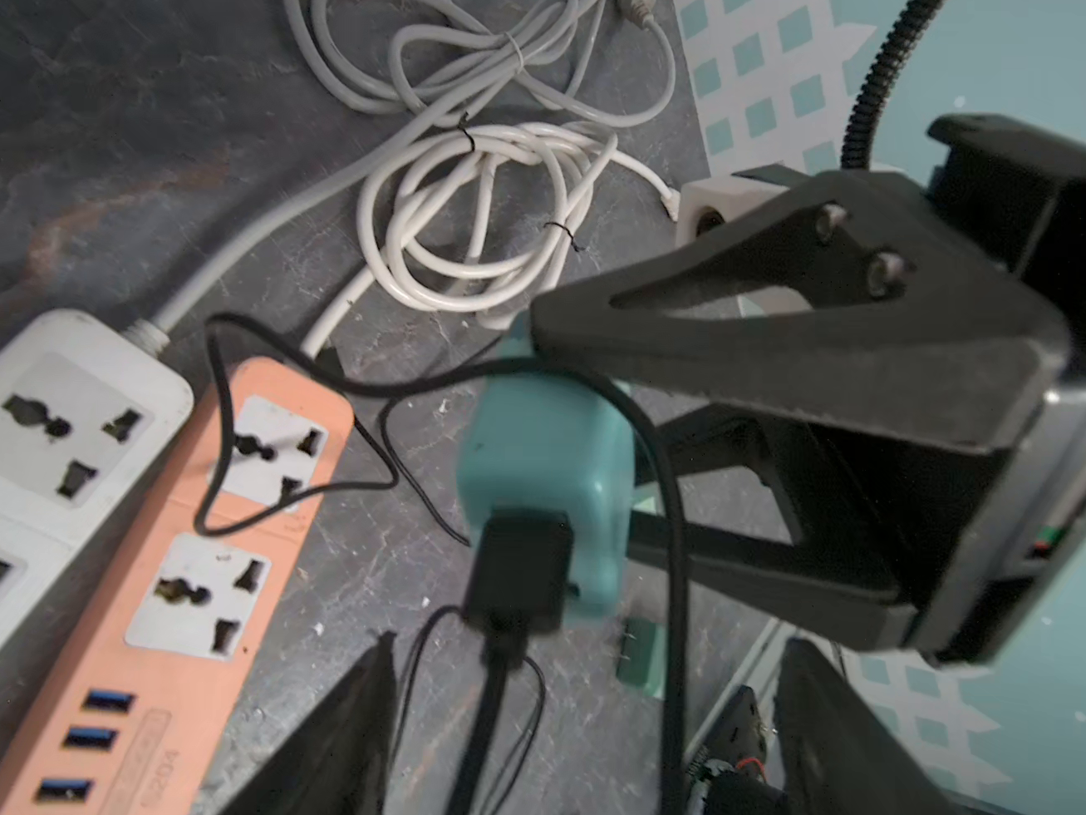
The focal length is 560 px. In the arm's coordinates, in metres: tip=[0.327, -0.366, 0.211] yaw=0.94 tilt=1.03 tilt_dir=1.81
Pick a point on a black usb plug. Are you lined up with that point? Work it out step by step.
Black usb plug: at (516, 576)
Spot straight below the gripper: (255, 596)
Offset right in the image ~ -0.023 m (as if seen from straight overhead; perspective puts the point's pixel right of the landing spot)
Offset up in the image ~ 0.018 m
Image right, in the arm's axes = (cos(yaw), sin(yaw)) = (cos(0.94), sin(0.94)) = (0.590, 0.808)
Image up, in the arm's axes = (-sin(yaw), cos(yaw)) = (-0.808, 0.590)
Move = offset right * image right + offset up * image up = -0.023 * (0.590, 0.808) + 0.018 * (-0.808, 0.590) = (-0.028, -0.008) m
New position = tip + move = (0.327, -0.366) + (-0.028, -0.008) = (0.299, -0.374) m
Length of the move = sqrt((-0.028)**2 + (-0.008)**2) = 0.029 m
Lined up (within 0.02 m)? 0.029 >= 0.02, so no
